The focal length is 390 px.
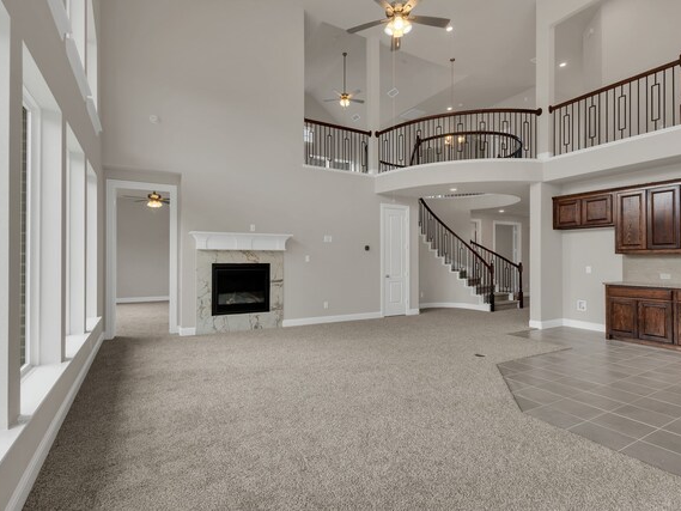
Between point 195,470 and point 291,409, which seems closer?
point 195,470

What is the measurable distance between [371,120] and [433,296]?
478 centimetres

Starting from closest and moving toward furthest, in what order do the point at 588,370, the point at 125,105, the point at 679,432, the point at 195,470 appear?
the point at 195,470 < the point at 679,432 < the point at 588,370 < the point at 125,105

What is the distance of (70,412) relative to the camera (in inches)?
127

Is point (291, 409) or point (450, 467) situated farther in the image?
point (291, 409)

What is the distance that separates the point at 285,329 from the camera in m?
7.12

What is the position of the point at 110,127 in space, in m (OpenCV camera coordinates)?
(-3.56, -1.98, 6.11)

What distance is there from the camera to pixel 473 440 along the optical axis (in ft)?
8.84

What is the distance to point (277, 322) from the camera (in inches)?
289

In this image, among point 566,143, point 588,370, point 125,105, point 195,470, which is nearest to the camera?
point 195,470

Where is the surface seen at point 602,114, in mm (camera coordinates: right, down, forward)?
(5327, -2869, 8002)

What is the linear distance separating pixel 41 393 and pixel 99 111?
16.2ft

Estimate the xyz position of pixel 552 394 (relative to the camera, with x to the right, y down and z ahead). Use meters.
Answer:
(1.99, 1.30, 3.69)

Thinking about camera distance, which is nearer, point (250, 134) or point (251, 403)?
point (251, 403)

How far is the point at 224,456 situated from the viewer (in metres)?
2.49

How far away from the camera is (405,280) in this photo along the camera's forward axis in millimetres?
8920

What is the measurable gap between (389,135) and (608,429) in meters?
7.54

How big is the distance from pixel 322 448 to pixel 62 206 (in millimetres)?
2738

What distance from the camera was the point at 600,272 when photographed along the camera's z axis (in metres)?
6.92

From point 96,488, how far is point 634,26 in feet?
32.2

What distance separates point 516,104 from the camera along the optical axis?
12.3m

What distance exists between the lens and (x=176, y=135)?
6578 mm

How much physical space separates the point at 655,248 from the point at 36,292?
24.9 feet
